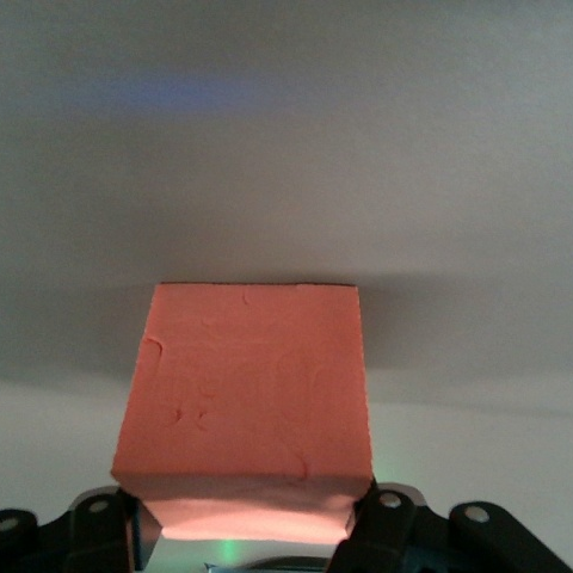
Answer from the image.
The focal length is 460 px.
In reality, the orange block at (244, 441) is 2.3 in wide.
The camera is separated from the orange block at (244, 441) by 4.3 in.
